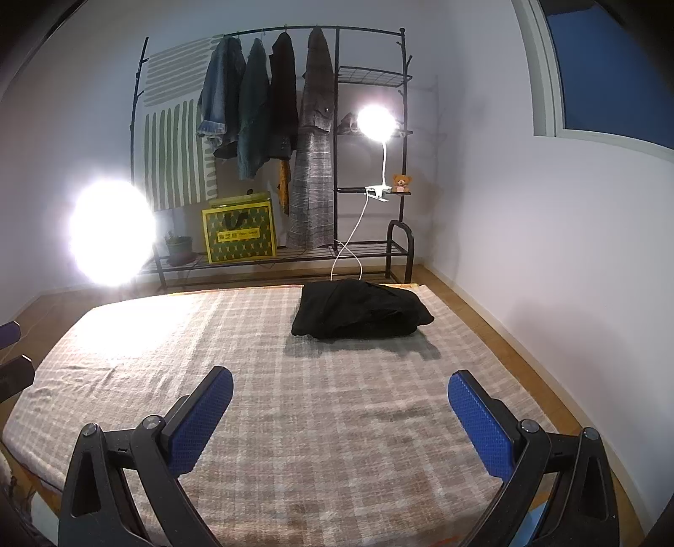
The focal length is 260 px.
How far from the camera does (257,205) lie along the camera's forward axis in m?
1.092

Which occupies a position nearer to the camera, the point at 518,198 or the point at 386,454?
the point at 386,454

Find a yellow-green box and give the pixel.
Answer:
[239, 229]

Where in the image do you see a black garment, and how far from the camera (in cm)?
(360, 309), 53.7 cm

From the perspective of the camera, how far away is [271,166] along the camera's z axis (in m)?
1.246

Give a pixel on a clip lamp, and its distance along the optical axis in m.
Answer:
(376, 122), 0.912 m

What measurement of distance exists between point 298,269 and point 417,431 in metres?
1.338

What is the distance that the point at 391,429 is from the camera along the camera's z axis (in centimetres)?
33.6

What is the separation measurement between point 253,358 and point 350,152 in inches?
53.09

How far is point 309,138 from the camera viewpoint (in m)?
0.924

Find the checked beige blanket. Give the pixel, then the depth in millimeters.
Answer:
(253, 358), 462 millimeters

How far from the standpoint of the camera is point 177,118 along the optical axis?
0.876m

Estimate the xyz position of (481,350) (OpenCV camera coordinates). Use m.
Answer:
(0.298, 0.121, 0.471)

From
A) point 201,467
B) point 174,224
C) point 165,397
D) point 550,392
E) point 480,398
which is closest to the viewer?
point 480,398

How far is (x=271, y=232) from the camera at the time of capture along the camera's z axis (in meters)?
1.155

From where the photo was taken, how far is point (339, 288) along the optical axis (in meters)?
0.604

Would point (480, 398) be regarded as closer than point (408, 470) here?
Yes

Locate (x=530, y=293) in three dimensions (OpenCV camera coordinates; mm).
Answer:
(835, 7, 902)

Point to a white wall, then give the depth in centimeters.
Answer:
[548, 211], 75.4 centimeters

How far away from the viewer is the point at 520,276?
966 mm

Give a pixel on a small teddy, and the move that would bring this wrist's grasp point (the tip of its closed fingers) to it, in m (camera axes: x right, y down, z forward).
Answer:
(401,183), offset (0.322, -0.586, 1.079)

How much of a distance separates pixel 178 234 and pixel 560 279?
1809mm

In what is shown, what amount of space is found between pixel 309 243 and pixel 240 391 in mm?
768
